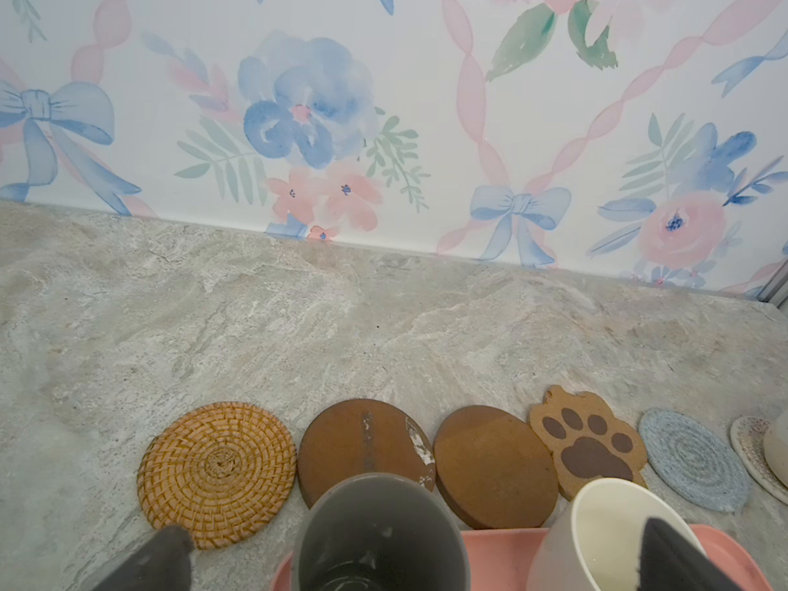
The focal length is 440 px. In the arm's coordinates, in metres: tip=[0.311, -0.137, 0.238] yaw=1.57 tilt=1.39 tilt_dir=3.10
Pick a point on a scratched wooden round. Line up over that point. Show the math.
Scratched wooden round: at (362, 436)
Going straight down, the gripper lands: below the picture
Gap right in the picture ≈ 0.015 m
Gap up in the picture ≈ 0.180 m
Picture right, in the arm's axes = (cos(yaw), sin(yaw)) = (cos(1.57), sin(1.57)) = (0.001, 1.000)
Picture up, in the arm's axes = (-sin(yaw), cos(yaw)) = (-1.000, 0.001)
Move = gap right × picture right + gap up × picture up = 0.015 × (0.001, 1.000) + 0.180 × (-1.000, 0.001) = (-0.180, 0.015) m
Target = tip + move = (0.311, -0.137) + (-0.180, 0.015) = (0.131, -0.122) m
Length of the move = √((-0.180)² + 0.015²) = 0.181 m
Lined up before moving (within 0.02 m)? 0.181 ≥ 0.02, so no
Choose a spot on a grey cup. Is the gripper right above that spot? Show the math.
Grey cup: at (379, 567)
Going straight down, the gripper lands: below the picture
Gap right in the picture ≈ 0.030 m
Gap up in the picture ≈ 0.079 m
Picture right, in the arm's axes = (cos(yaw), sin(yaw)) = (cos(1.57), sin(1.57)) = (0.001, 1.000)
Picture up, in the arm's axes = (-sin(yaw), cos(yaw)) = (-1.000, 0.001)
Move = gap right × picture right + gap up × picture up = 0.030 × (0.001, 1.000) + 0.079 × (-1.000, 0.001) = (-0.079, 0.030) m
Target = tip + move = (0.311, -0.137) + (-0.079, 0.030) = (0.232, -0.107) m
Length of the move = √((-0.079)² + 0.030²) = 0.085 m
Lined up (within 0.02 m)? 0.085 ≥ 0.02, so no
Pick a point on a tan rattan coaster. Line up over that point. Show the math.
Tan rattan coaster: at (217, 466)
Going straight down, the gripper lands: below the picture
Gap right in the picture ≈ -0.089 m
Gap up in the picture ≈ 0.145 m
Picture right, in the arm's axes = (cos(yaw), sin(yaw)) = (cos(1.57), sin(1.57)) = (0.001, 1.000)
Picture up, in the arm's axes = (-sin(yaw), cos(yaw)) = (-1.000, 0.001)
Move = gap right × picture right + gap up × picture up = -0.089 × (0.001, 1.000) + 0.145 × (-1.000, 0.001) = (-0.145, -0.089) m
Target = tip + move = (0.311, -0.137) + (-0.145, -0.089) = (0.166, -0.226) m
Length of the move = √((-0.145)² + (-0.089)²) = 0.170 m
Lined up before moving (within 0.02 m)? 0.170 ≥ 0.02, so no
